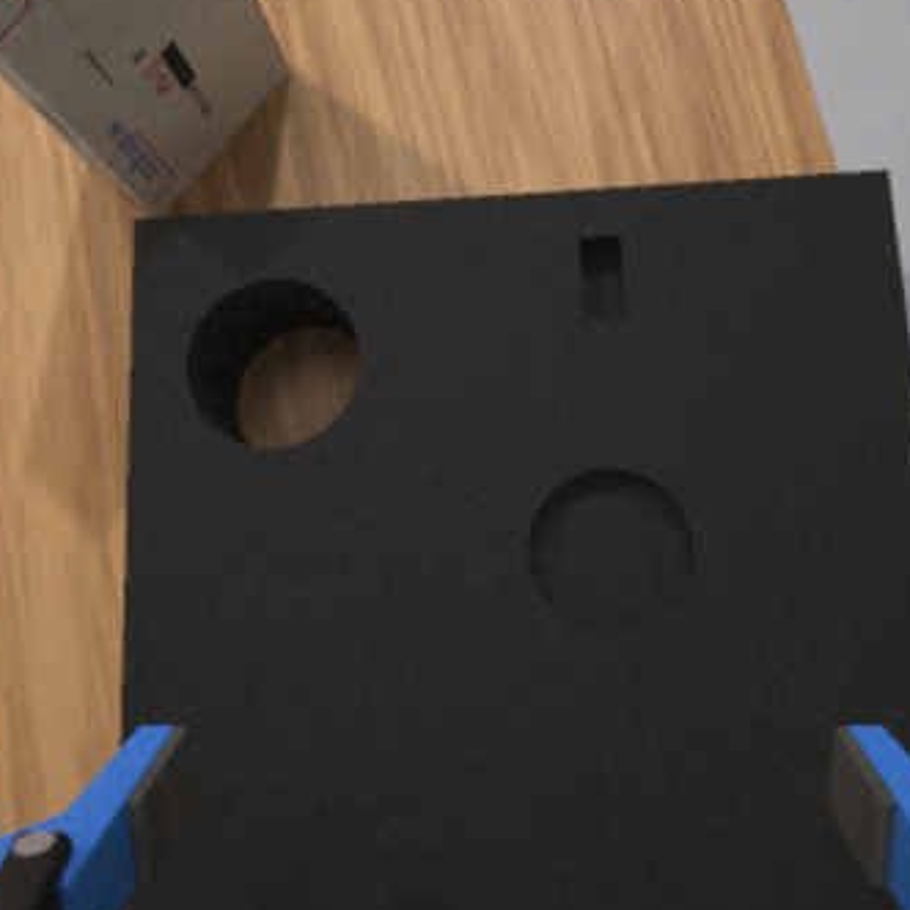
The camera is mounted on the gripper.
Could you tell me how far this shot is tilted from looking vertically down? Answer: 12 degrees.
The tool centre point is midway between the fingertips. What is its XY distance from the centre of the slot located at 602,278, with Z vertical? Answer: 96mm.
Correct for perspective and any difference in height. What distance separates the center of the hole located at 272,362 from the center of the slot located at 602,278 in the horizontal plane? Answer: 72mm.
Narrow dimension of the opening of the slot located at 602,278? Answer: 9mm.
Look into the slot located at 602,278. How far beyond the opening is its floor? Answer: 6mm.
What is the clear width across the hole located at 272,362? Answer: 37mm.
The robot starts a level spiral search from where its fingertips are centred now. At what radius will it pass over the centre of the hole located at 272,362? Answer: 93mm.
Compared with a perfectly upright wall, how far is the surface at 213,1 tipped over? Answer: 0 degrees.
